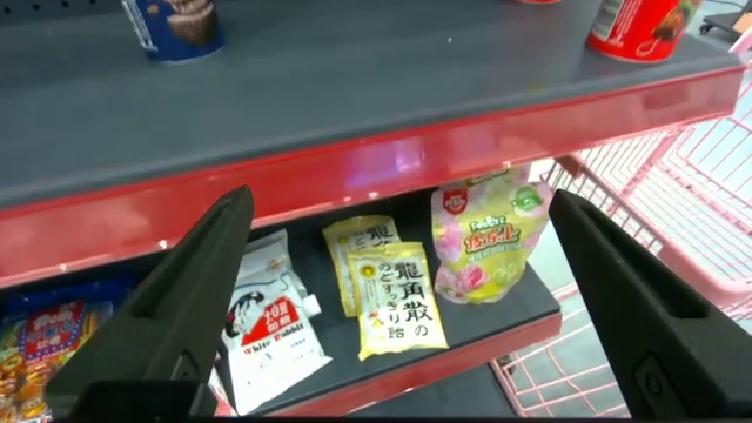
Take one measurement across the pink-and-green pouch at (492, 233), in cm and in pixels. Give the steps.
Real size: about 15.9 cm
Edge pixels: (433, 237), (542, 230)
Size in the image = sqrt((542 - 433)^2 + (237 - 230)^2) = 109 px
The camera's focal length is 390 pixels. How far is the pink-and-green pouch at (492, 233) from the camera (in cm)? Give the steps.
Distance from the camera = focal length * real size / size in the image = 390 * 15.9 / 109 = 56.9 cm
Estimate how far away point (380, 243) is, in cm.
68.2
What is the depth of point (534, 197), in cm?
53.8
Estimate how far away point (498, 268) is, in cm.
58.5
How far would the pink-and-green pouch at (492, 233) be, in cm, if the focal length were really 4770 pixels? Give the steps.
Distance from the camera = focal length * real size / size in the image = 4770 * 15.9 / 109 = 695.8 cm
